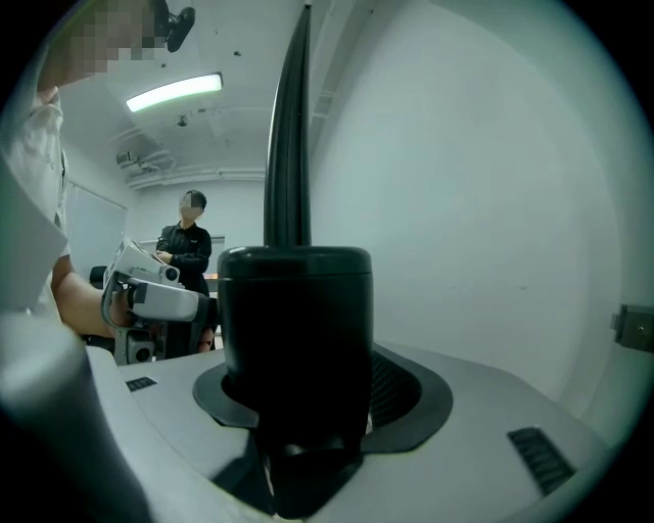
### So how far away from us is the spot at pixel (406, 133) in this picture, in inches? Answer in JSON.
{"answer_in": 24.0}

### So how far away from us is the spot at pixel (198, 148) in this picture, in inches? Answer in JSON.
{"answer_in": 81.6}

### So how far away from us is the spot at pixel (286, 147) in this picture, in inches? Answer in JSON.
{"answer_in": 2.5}

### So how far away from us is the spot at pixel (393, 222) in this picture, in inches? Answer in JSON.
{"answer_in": 30.1}

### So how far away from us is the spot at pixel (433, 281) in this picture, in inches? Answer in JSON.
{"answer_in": 21.1}

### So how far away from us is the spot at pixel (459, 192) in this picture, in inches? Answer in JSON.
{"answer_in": 16.2}

